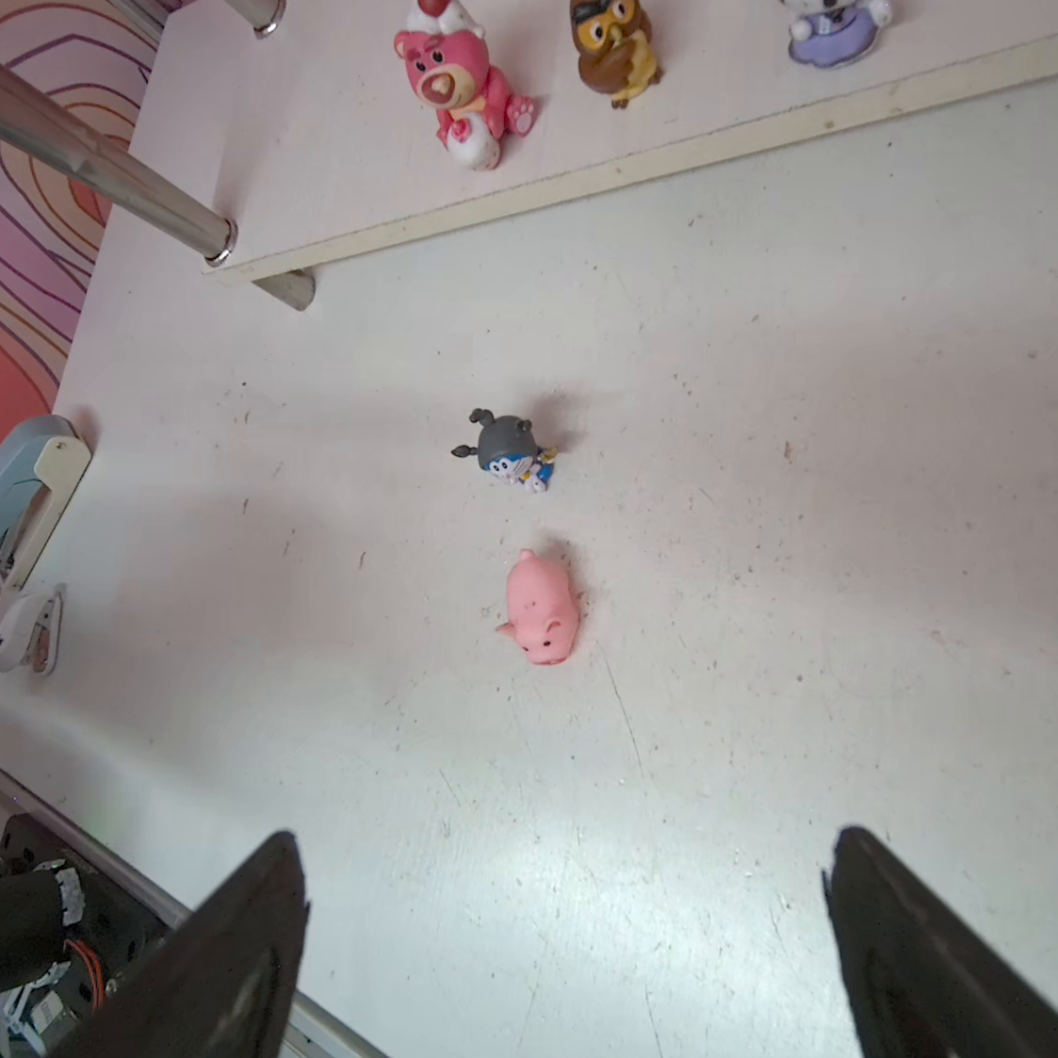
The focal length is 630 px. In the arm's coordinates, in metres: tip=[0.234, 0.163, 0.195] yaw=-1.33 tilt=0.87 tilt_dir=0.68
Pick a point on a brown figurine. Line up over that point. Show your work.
Brown figurine: at (609, 21)
Where the gripper would land: (775, 771)
Gap right in the picture ≈ -0.021 m
Gap up in the picture ≈ 0.258 m
Picture right, in the arm's axes = (cos(yaw), sin(yaw)) = (cos(-1.33), sin(-1.33)) = (0.238, -0.971)
Picture up, in the arm's axes = (-sin(yaw), cos(yaw)) = (0.971, 0.238)
Move = gap right × picture right + gap up × picture up = -0.021 × (0.238, -0.971) + 0.258 × (0.971, 0.238) = (0.246, 0.082) m
Goal = tip + move = (0.234, 0.163) + (0.246, 0.082) = (0.480, 0.245) m
Distance to move = √(0.246² + 0.082²) = 0.259 m
Lined up to begin with (within 0.02 m)? 0.259 ≥ 0.02, so no
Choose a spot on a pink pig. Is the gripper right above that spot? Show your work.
Pink pig: at (540, 597)
Where the gripper would land: (775, 771)
Gap right in the picture ≈ -0.095 m
Gap up in the picture ≈ 0.068 m
Picture right, in the arm's axes = (cos(yaw), sin(yaw)) = (cos(-1.33), sin(-1.33)) = (0.238, -0.971)
Picture up, in the arm's axes = (-sin(yaw), cos(yaw)) = (0.971, 0.238)
Move = gap right × picture right + gap up × picture up = -0.095 × (0.238, -0.971) + 0.068 × (0.971, 0.238) = (0.043, 0.108) m
Goal = tip + move = (0.234, 0.163) + (0.043, 0.108) = (0.277, 0.271) m
Distance to move = √(0.043² + 0.108²) = 0.116 m
Lined up (within 0.02 m)? 0.116 ≥ 0.02, so no
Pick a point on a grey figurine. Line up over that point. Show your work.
Grey figurine: at (509, 452)
Where the gripper would land: (775, 771)
Gap right in the picture ≈ -0.106 m
Gap up in the picture ≈ 0.132 m
Picture right, in the arm's axes = (cos(yaw), sin(yaw)) = (cos(-1.33), sin(-1.33)) = (0.238, -0.971)
Picture up, in the arm's axes = (-sin(yaw), cos(yaw)) = (0.971, 0.238)
Move = gap right × picture right + gap up × picture up = -0.106 × (0.238, -0.971) + 0.132 × (0.971, 0.238) = (0.103, 0.134) m
Goal = tip + move = (0.234, 0.163) + (0.103, 0.134) = (0.337, 0.297) m
Distance to move = √(0.103² + 0.134²) = 0.169 m
Lined up to begin with (within 0.02 m)? 0.169 ≥ 0.02, so no
